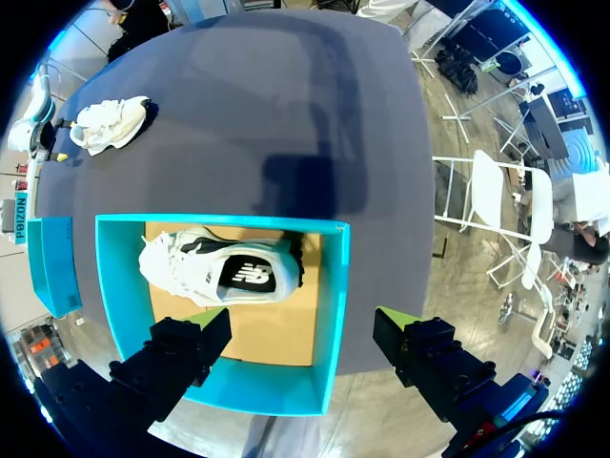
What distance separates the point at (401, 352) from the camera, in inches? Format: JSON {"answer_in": 2.9}
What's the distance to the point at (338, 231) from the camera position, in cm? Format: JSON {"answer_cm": 21.4}
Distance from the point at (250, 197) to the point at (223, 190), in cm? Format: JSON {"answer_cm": 5.2}
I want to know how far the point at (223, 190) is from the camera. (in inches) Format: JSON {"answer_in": 13.0}
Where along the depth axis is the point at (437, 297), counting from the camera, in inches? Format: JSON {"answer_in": 48.0}
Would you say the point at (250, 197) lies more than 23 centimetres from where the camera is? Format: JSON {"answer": true}
